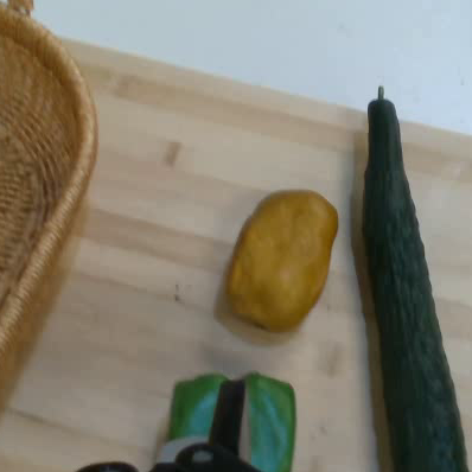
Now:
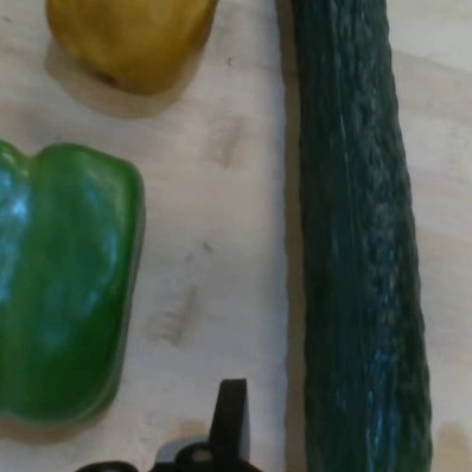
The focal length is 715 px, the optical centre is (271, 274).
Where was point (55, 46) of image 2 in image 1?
[222, 305]
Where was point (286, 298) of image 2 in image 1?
[377, 464]
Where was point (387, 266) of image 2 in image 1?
[446, 443]
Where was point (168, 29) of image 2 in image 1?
[301, 298]
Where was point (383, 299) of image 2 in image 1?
[445, 464]
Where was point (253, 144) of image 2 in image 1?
[348, 361]
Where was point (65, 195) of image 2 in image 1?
[256, 405]
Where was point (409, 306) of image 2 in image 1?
[461, 469]
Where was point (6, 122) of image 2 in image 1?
[193, 352]
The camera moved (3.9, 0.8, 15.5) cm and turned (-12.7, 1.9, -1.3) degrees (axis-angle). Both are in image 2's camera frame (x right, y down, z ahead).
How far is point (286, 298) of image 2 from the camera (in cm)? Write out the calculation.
In image 1: (377, 464)
Lens distortion: small
Corrected for the turn = (377, 464) rotated by (12.7, -1.9, 1.3) degrees = (347, 303)
Parallax in x = 347 - 286 = 61 px
Pixels from centre = 347 - 271 = 76 px
Depth = (focal length * move right - pixels from centre * move ahead) / parallax = (715 * 3.9 - 76 * 15.5) / 61 = (2788.5 - 1178) / 61 = 1610.5 / 61 = 26.4 cm
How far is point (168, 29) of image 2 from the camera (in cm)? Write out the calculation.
In image 1: (301, 298)
Lens distortion: small
Corrected for the turn = (301, 298) rotated by (12.7, -1.9, 1.3) degrees = (279, 138)
Parallax in x = 279 - 168 = 111 px
Pixels from centre = 279 - 271 = 8 px
Depth = (focal length * move right - pixels from centre * move ahead) / parallax = (715 * 3.9 - 8 * 15.5) / 111 = (2788.5 - 124) / 111 = 2664.5 / 111 = 24.0 cm
